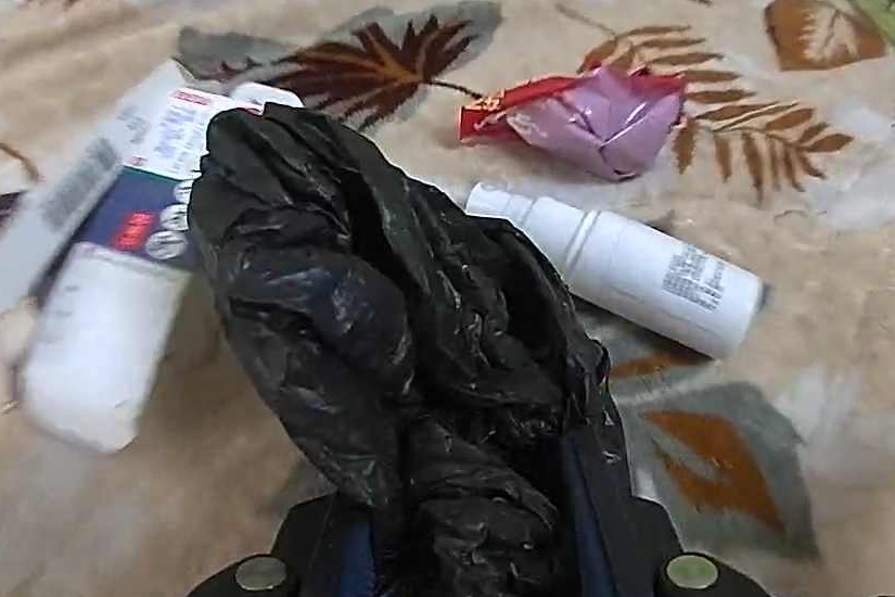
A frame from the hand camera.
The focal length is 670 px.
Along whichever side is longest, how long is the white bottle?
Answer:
0.101 metres
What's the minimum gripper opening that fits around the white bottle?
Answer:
0.029 metres
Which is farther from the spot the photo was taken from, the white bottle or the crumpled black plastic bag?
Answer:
The white bottle
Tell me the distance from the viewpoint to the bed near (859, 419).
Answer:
0.200 metres
